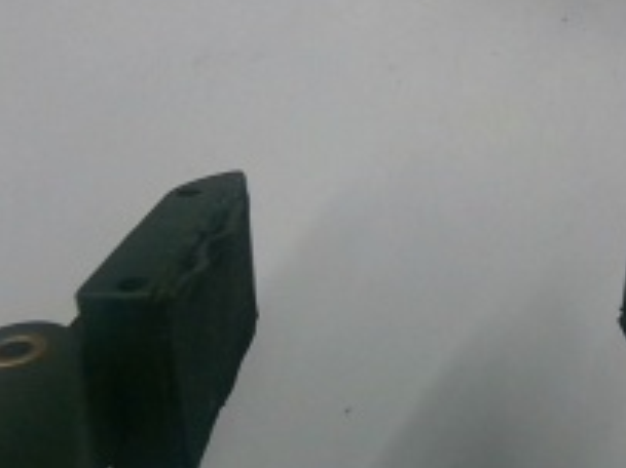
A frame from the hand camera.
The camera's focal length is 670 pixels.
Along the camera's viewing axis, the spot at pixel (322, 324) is 6 inches out.
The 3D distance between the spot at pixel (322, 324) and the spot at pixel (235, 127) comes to 3 inches.
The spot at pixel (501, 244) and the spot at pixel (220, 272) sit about 3 inches from each other.
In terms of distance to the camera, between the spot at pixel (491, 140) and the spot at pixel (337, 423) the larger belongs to the spot at pixel (491, 140).
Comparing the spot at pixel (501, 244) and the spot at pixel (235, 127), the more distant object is the spot at pixel (235, 127).
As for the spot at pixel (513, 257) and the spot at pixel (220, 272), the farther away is the spot at pixel (513, 257).
